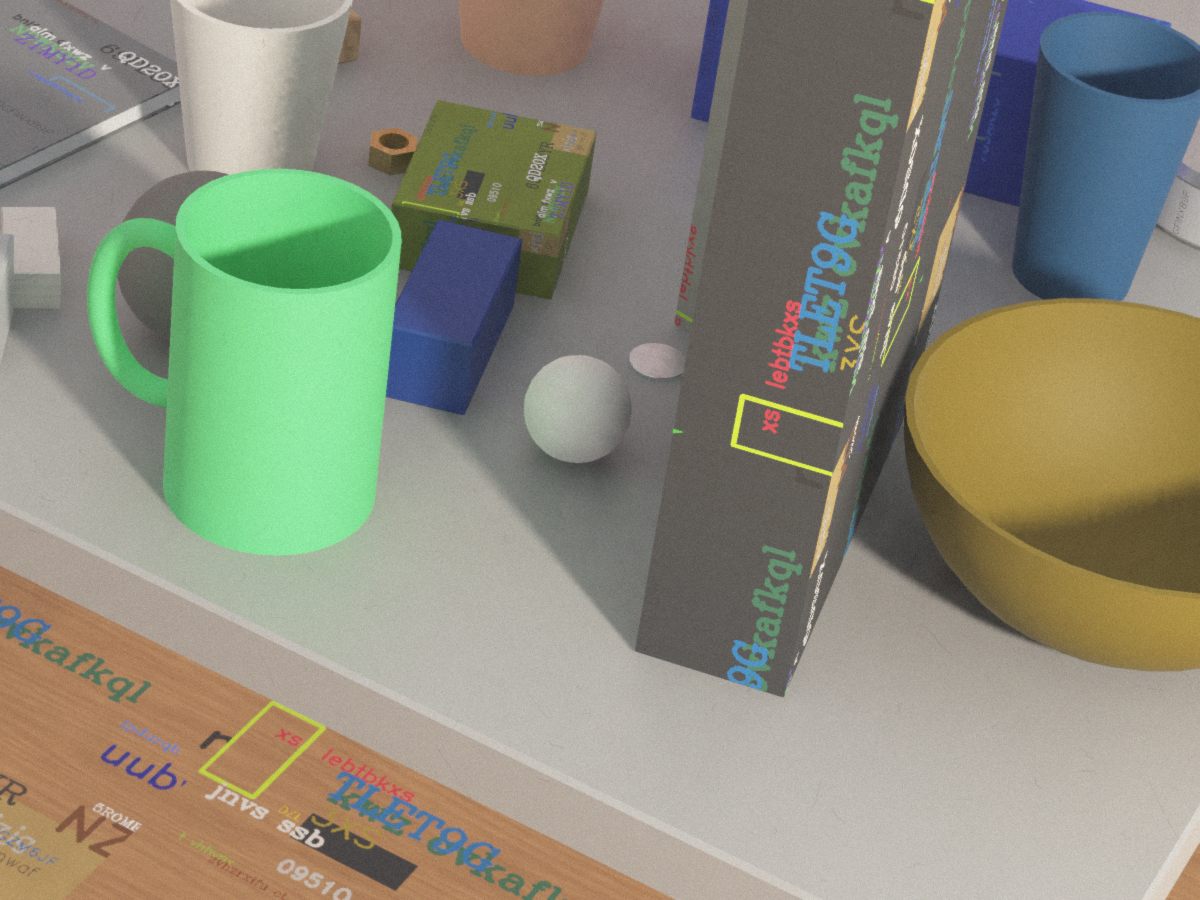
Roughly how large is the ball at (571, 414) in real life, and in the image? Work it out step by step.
Real size ~ 3.9 cm
Edges: (539, 446), (615, 371)
Size in pixels = sqrt((615 - 539)**2 + (446 - 371)**2) = 107 px
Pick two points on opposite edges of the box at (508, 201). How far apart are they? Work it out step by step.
Real size ~ 7.3 cm
Edges: (402, 180), (579, 216)
Size in pixels = sqrt((579 - 402)**2 + (216 - 180)**2) = 181 px
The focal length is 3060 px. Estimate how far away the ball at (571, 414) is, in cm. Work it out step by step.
Distance = focal length * real size / size in pixels = 3060 * 3.9 / 107 = 111.5 cm
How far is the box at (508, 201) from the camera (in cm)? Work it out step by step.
Distance = focal length * real size / size in pixels = 3060 * 7.3 / 181 = 123.4 cm
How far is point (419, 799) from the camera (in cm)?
206.9
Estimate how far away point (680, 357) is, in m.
1.194
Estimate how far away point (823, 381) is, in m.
0.966
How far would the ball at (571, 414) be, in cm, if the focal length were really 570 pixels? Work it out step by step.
Distance = focal length * real size / size in pixels = 570 * 3.9 / 107 = 20.8 cm
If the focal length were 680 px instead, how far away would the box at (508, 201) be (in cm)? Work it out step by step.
Distance = focal length * real size / size in pixels = 680 * 7.3 / 181 = 27.4 cm
